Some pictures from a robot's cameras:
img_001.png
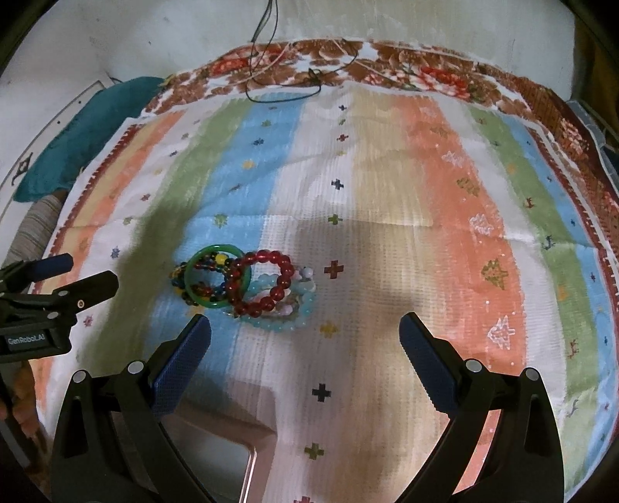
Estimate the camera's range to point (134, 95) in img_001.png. It's about 21.4 inches away.
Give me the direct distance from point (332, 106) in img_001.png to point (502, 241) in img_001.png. Roughly 15.1 inches in a straight line.
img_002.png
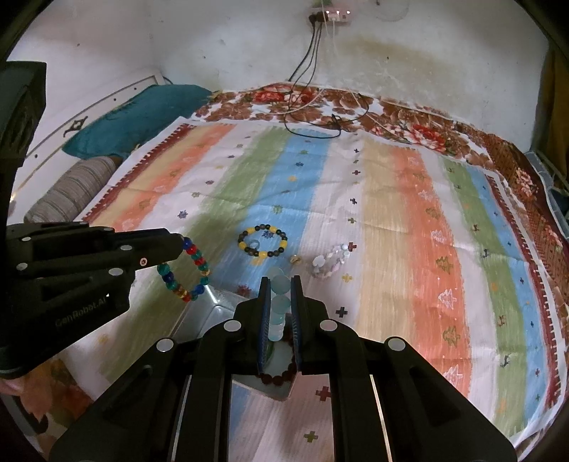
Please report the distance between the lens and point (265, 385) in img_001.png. That's 7.2 inches.
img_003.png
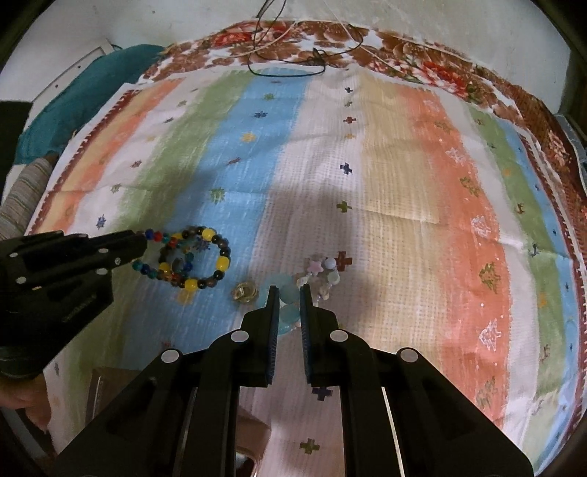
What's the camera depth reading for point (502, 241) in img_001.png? That's 9.0 inches.
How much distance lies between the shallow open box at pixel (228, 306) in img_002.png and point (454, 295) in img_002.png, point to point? Just about 14.4 inches.
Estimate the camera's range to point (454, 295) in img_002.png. It's roughly 10.9 inches from the lens.
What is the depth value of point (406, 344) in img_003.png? 6.5 inches from the camera.
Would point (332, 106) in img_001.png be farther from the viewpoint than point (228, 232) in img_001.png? Yes
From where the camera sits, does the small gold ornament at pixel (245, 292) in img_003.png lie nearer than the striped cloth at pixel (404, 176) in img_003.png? Yes
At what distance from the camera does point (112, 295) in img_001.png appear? It's 4.7 inches away.
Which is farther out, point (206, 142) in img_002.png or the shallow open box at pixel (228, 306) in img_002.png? That's point (206, 142) in img_002.png.
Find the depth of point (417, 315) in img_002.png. It's 10.4 inches away.
